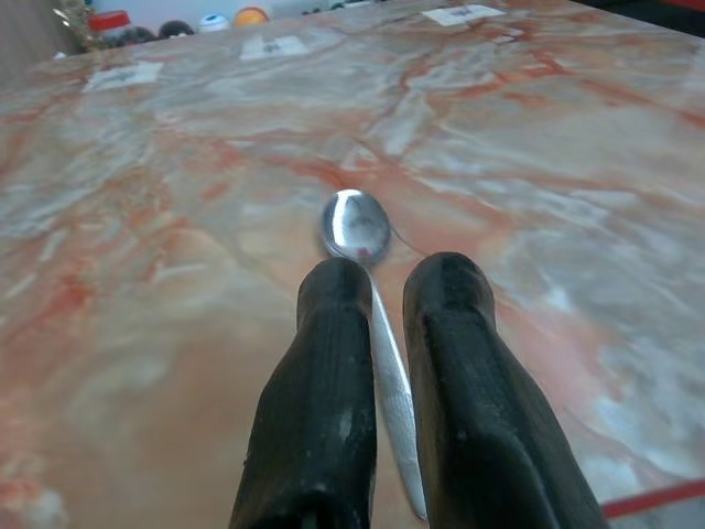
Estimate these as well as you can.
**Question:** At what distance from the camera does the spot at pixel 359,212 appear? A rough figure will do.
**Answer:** 28 cm

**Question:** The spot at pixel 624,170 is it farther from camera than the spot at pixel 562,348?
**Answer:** yep

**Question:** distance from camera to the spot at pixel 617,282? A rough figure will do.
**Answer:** 23 cm

